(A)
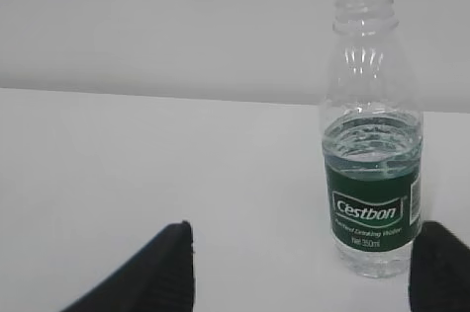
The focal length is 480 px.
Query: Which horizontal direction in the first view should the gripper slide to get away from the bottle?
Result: left
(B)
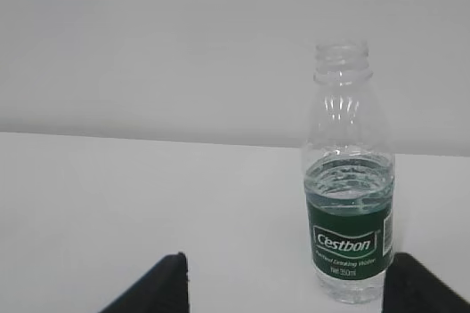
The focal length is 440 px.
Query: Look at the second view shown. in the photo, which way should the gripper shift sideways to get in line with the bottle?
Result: right
